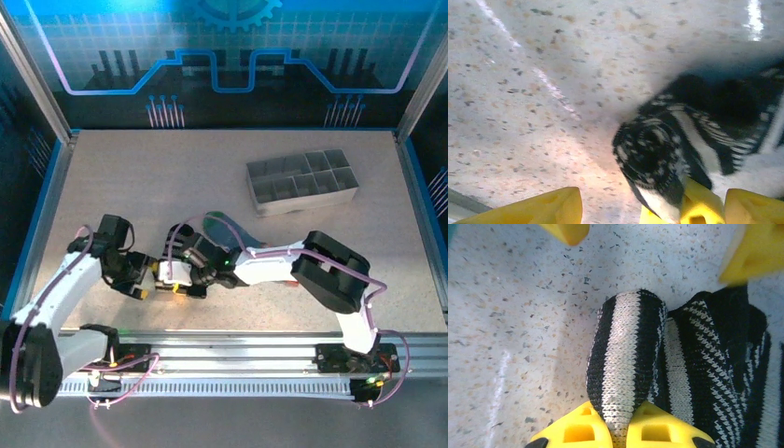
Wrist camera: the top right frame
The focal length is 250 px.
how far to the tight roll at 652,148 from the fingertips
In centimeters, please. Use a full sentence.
The gap from the gripper tips to the tight roll at 652,148 is around 3.2 cm.
